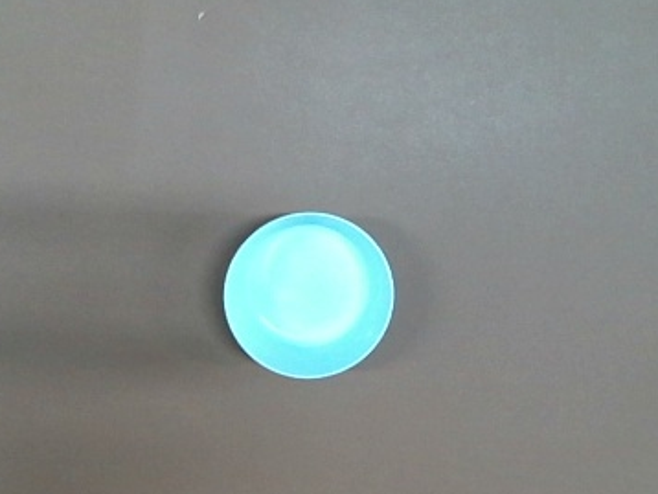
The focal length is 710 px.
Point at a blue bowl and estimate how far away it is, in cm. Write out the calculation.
Position in the image: (307, 285)
Endpoints: (225, 295), (392, 295)
Span in pixels = 392 - 225 = 167 px
Actual span ≈ 12.1 cm
Depth = focal length * actual span / span in pixels = 710 * 12.1 / 167 = 51.4 cm
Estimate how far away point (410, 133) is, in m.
0.510
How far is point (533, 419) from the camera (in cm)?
56.0
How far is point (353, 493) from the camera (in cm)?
58.4
